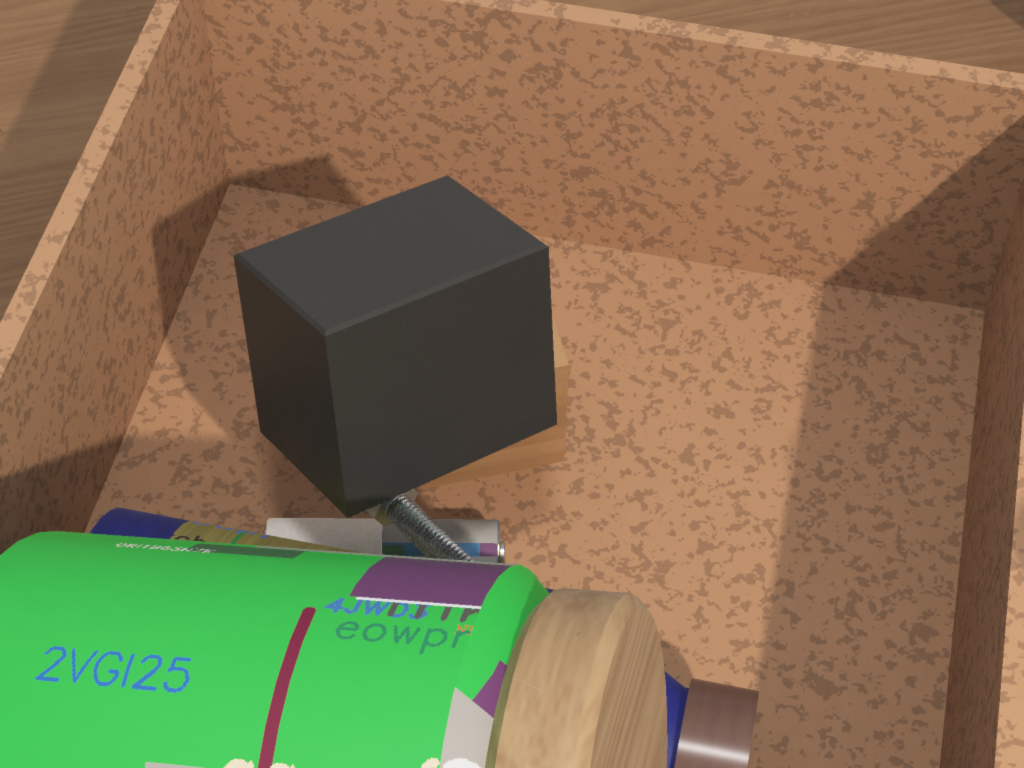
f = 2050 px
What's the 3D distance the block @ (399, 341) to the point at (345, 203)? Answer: About 15.1 centimetres, straight-line.
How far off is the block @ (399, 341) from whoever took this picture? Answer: That's 37.0 centimetres.
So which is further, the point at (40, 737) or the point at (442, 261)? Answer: The point at (442, 261), I'd say.
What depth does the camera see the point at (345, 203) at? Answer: Looks like 51.5 centimetres.
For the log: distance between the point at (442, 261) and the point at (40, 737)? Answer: It's about 12.1 centimetres.
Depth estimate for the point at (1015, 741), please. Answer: It's roughly 34.2 centimetres from the lens.
